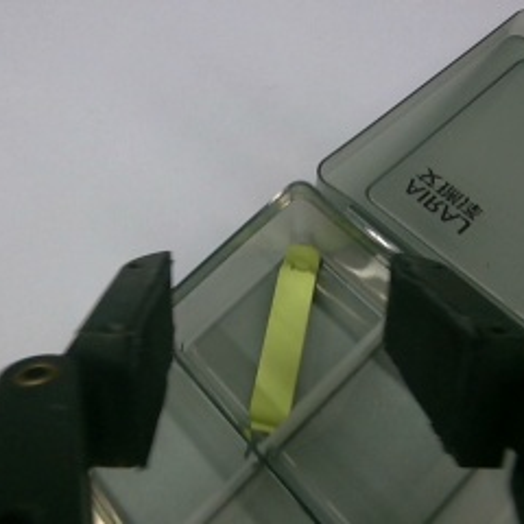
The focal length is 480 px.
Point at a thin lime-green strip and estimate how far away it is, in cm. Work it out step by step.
Position in the image: (284, 332)
Edge pixels: (265, 433), (305, 246)
Size in pixels = sqrt((305 - 265)^2 + (433 - 246)^2) = 191 px
Real size ≈ 6.5 cm
Depth = focal length * real size / size in pixels = 480 * 6.5 / 191 = 16.3 cm
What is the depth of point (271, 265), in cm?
17.8
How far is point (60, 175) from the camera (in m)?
0.211
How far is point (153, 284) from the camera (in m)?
0.090
